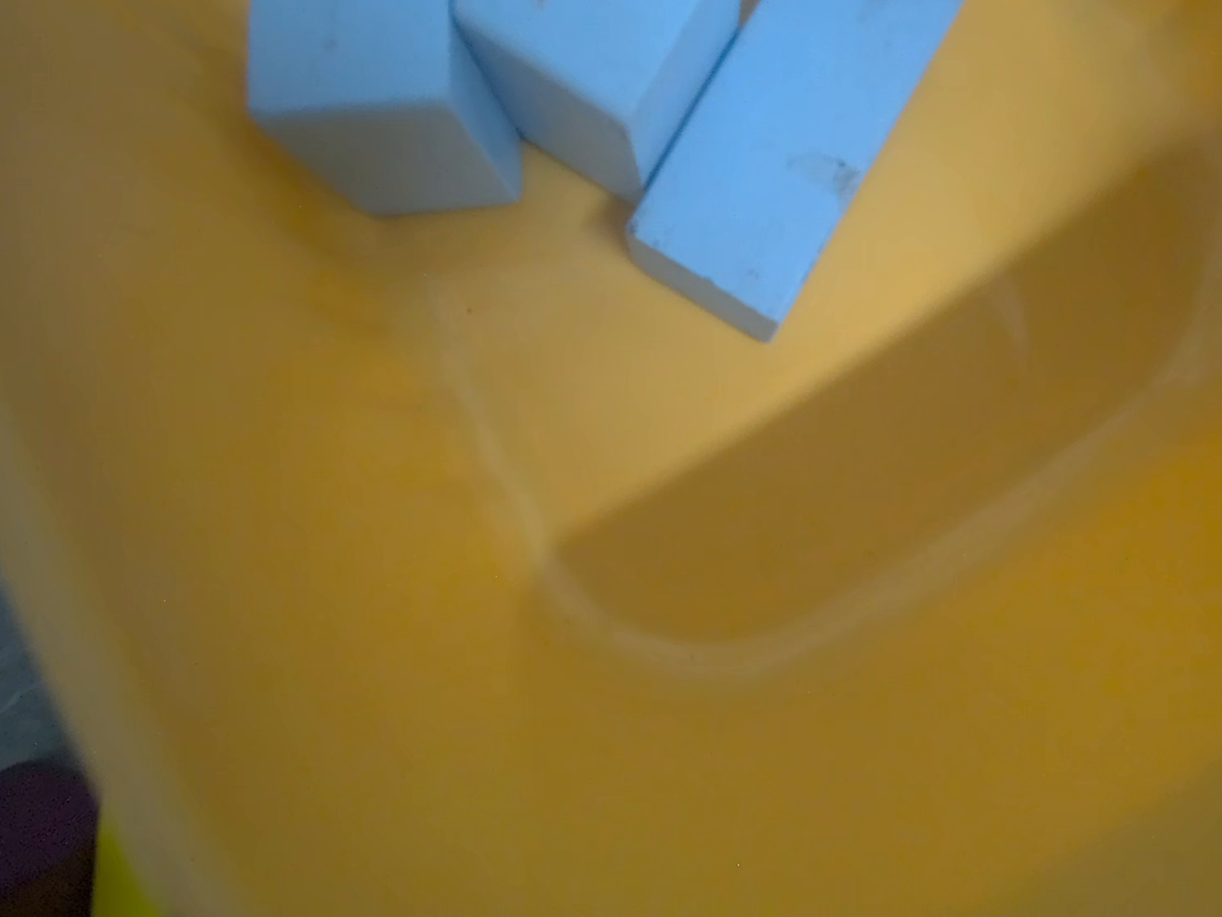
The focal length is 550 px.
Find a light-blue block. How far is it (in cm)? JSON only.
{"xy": [772, 152], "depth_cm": 8.7}
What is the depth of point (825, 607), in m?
0.095
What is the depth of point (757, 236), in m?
0.087
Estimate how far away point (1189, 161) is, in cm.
9.8
